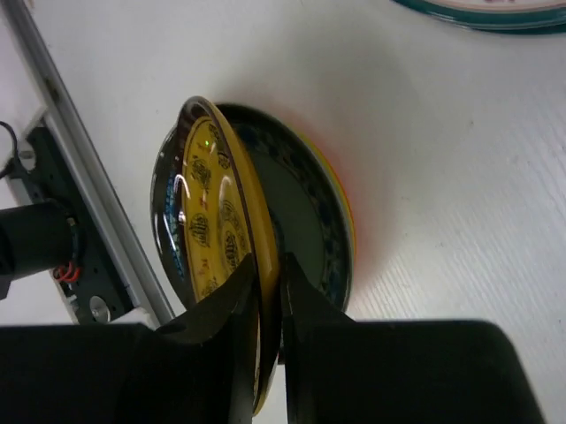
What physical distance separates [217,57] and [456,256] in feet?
0.597

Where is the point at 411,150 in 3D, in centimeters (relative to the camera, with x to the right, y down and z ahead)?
(6.4, -3.2, 17.5)

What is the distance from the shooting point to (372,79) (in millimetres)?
176

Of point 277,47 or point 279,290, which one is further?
point 277,47

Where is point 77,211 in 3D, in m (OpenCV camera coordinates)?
(-0.191, -0.003, 0.319)

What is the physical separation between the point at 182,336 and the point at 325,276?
120 millimetres

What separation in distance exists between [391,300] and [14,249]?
0.292 meters

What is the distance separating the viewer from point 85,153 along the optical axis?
0.311 m

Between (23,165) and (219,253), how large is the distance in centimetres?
28.8

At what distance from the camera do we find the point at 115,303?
321 millimetres

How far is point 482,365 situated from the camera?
0.031 meters

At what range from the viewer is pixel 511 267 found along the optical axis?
0.164 metres

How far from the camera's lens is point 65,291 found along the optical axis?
0.369 m

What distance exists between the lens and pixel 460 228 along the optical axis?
0.171 meters

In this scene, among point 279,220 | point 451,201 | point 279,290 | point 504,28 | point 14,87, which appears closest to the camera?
point 279,290

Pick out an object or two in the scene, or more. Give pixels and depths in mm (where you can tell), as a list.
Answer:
- dark green plate (305, 213): 181 mm
- amber-yellow patterned round plate (208, 230): 192 mm
- orange-red plate (351, 231)

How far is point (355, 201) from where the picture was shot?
0.639 ft

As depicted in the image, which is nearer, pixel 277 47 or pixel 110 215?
pixel 277 47
